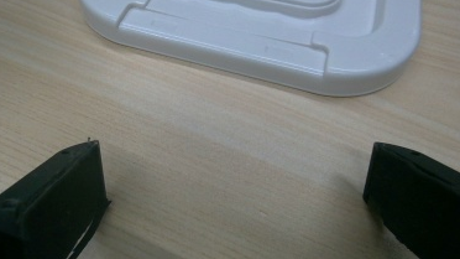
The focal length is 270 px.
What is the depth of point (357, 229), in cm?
9.1
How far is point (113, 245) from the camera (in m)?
0.090
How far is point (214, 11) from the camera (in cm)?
13.2
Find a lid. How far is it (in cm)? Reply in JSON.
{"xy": [257, 34], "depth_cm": 12.2}
